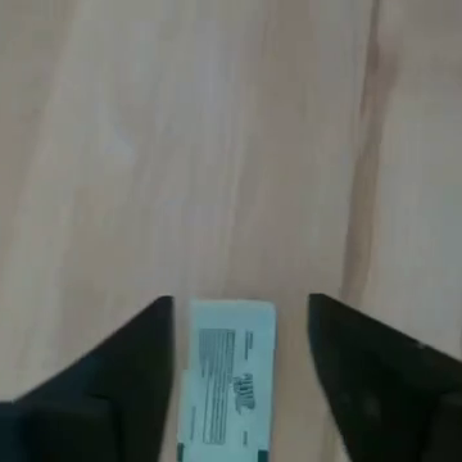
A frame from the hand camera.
> How far is the packet seen at (232,376) beyond where the jaws currently end, along the gripper axis? A rough figure will do.
4 centimetres
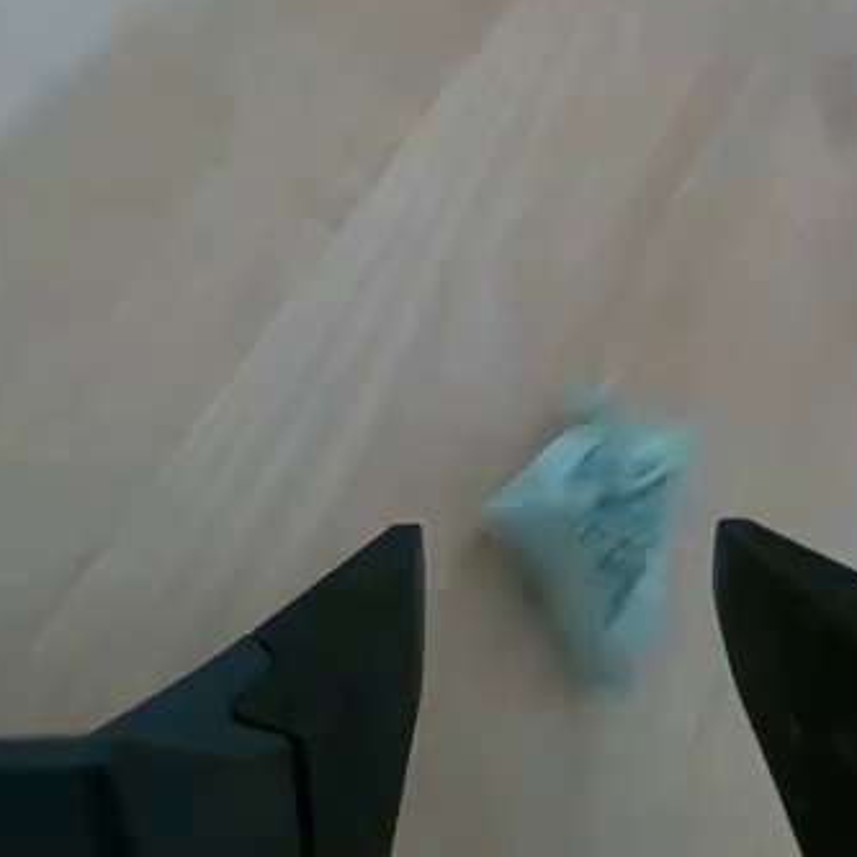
> How far is the pale green packet seen at (590,528) beyond where the jaws currently end, along the gripper axis? A rough figure will do.
2 centimetres
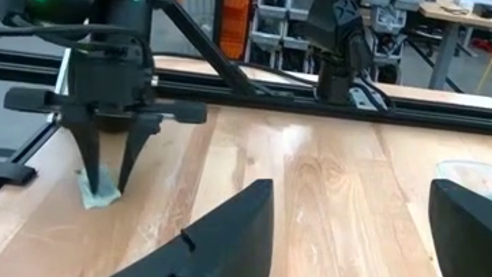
> How far is the packet seen at (101,194) beyond where the jaws currently end, along the gripper axis? A rough figure will do.
28 centimetres
